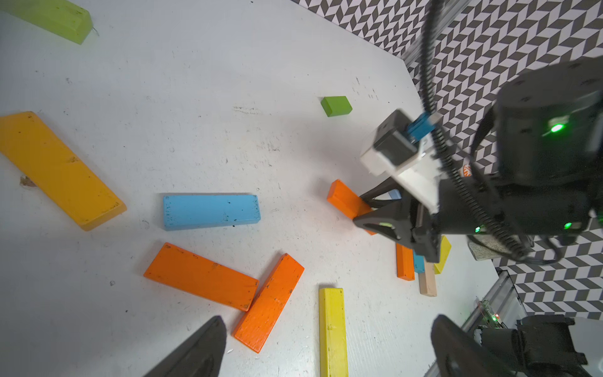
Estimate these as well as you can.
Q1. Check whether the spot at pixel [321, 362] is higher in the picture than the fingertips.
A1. No.

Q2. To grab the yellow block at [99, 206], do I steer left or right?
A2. Confirmed: left.

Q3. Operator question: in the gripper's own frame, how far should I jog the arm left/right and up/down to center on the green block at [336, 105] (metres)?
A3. The gripper should go 0.03 m to the right and 0.06 m up.

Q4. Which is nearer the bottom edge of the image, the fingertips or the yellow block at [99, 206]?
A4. The fingertips are closer to the bottom edge than the yellow block at [99, 206].

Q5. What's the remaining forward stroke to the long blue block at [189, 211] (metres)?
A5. About 0.12 m along the axis.

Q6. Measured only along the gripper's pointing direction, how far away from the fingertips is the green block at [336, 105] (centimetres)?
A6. 37 cm more.

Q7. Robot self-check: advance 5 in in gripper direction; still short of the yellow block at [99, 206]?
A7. No.

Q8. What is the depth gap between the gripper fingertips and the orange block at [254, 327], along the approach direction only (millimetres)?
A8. Estimated 68 mm.

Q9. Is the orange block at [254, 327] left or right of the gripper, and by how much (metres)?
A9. Approximately 0.06 m to the left.

